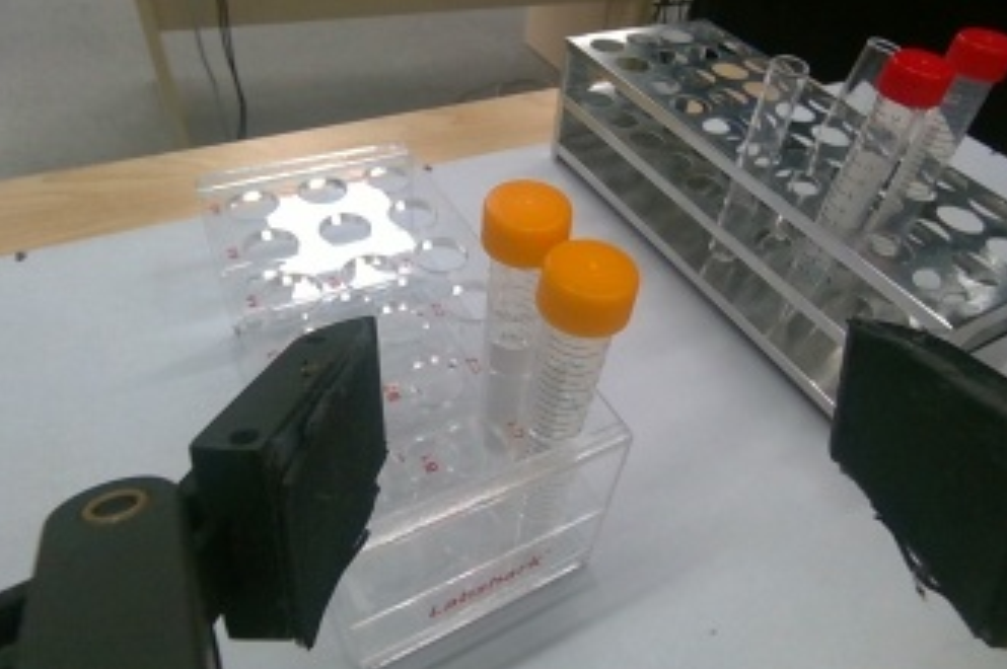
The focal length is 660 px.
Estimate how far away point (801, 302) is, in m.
0.269
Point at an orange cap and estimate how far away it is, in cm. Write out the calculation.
Position in the image: (588, 284)
Opposite edges: (540, 288), (637, 288)
Apparent span = 637 - 540 = 97 px
True span ≈ 2.0 cm
Distance = focal length × true span / apparent span = 660 × 2.0 / 97 = 13.6 cm
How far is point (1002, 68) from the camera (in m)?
0.232
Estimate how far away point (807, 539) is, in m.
0.238
